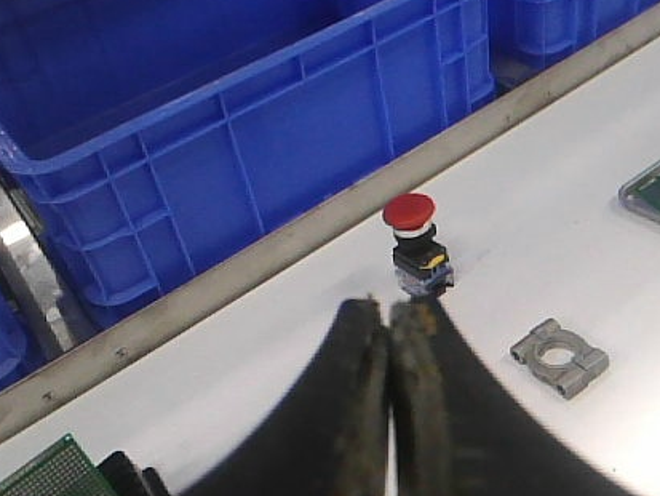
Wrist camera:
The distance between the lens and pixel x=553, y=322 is 52.3cm.
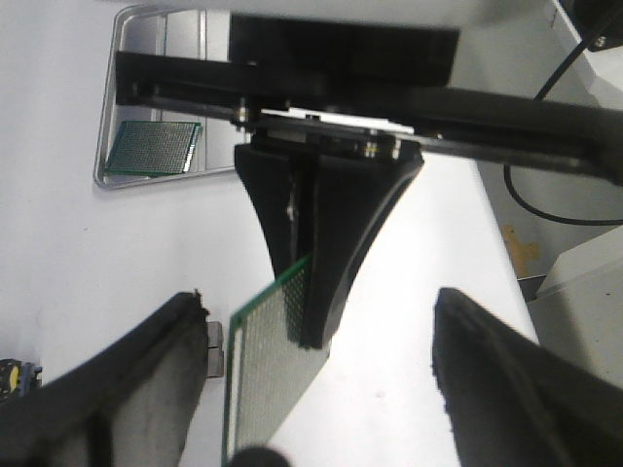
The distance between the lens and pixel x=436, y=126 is 13.0cm.
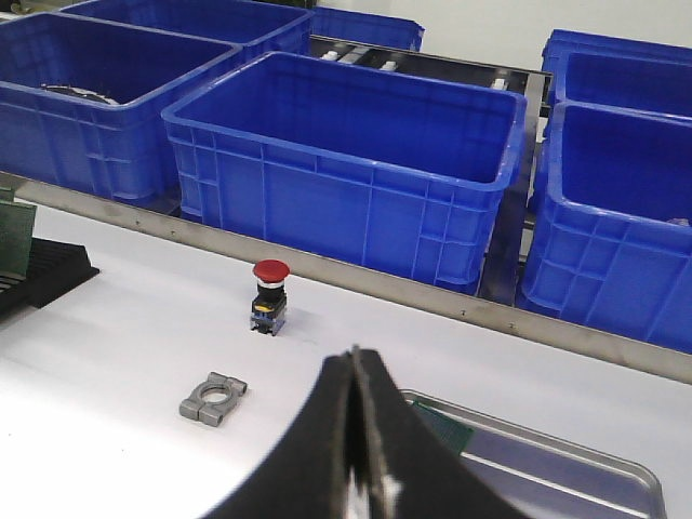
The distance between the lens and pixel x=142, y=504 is 39.4cm.
